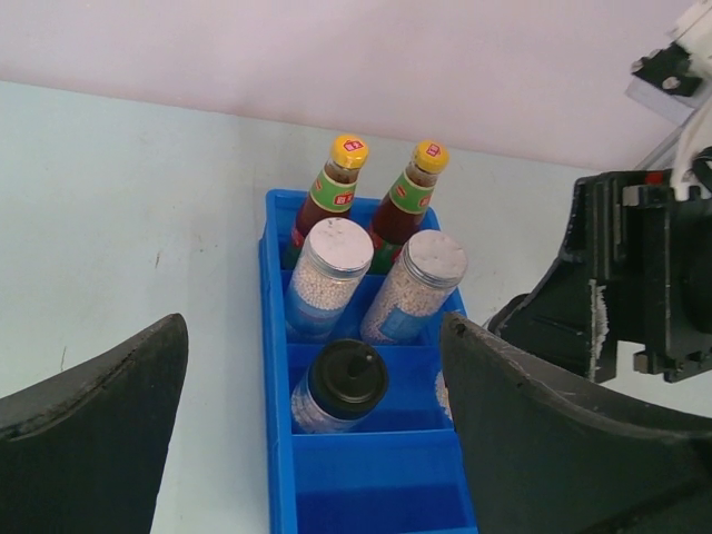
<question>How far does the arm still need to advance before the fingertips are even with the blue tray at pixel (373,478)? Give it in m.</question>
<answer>about 0.051 metres</answer>
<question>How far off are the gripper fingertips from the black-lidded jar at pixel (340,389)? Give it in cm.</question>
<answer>about 23.5 centimetres</answer>
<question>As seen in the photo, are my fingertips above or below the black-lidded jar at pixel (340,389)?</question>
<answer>above</answer>
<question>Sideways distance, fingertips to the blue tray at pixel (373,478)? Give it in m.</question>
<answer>right by 0.053 metres</answer>
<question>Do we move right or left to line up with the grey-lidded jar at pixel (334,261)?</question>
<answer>right</answer>
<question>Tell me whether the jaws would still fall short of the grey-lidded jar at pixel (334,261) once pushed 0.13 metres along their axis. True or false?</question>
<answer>true</answer>
